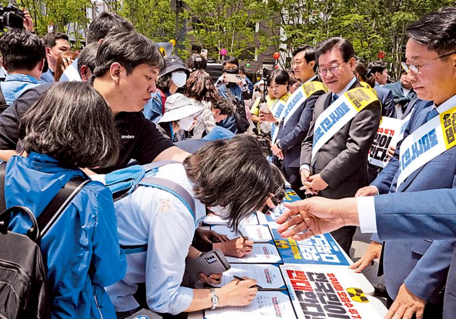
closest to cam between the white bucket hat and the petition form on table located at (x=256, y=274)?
the petition form on table
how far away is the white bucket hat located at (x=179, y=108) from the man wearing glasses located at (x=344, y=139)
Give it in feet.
roughly 3.3ft
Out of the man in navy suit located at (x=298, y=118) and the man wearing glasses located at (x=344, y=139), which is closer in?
the man wearing glasses
